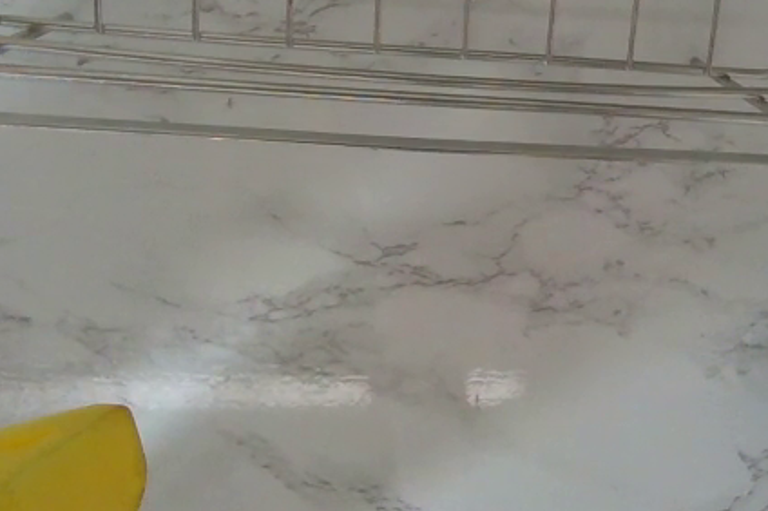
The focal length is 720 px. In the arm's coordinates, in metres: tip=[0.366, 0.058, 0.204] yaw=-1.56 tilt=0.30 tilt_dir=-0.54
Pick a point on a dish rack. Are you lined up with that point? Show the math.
Dish rack: at (672, 13)
Going straight down, the gripper lands at: (417, 177)
Offset right in the image ≈ 0.102 m
Offset up in the image ≈ 0.064 m
Image right, in the arm's axes = (cos(yaw), sin(yaw)) = (cos(-1.56), sin(-1.56)) = (0.011, -1.000)
Image up, in the arm's axes = (-sin(yaw), cos(yaw)) = (1.000, 0.011)
Move = offset right × image right + offset up × image up = 0.102 × (0.011, -1.000) + 0.064 × (1.000, 0.011) = (0.065, -0.101) m
Goal = tip + move = (0.366, 0.058) + (0.065, -0.101) = (0.431, -0.043) m
Distance to move = √(0.065² + (-0.101)²) = 0.120 m
Lined up (within 0.02 m)? 0.120 ≥ 0.02, so no
